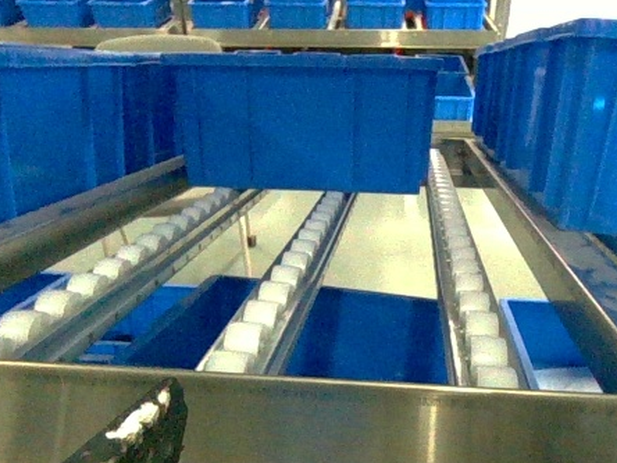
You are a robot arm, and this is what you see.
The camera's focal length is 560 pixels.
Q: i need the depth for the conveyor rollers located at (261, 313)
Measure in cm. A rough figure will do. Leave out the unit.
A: 40
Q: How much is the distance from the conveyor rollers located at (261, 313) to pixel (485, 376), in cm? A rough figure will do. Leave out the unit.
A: 17
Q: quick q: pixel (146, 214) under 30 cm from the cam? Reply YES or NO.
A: NO
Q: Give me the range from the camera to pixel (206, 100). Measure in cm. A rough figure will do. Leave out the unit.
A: 74
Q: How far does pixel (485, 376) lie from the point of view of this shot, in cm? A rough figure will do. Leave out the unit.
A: 29
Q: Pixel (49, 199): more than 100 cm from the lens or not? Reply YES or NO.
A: NO
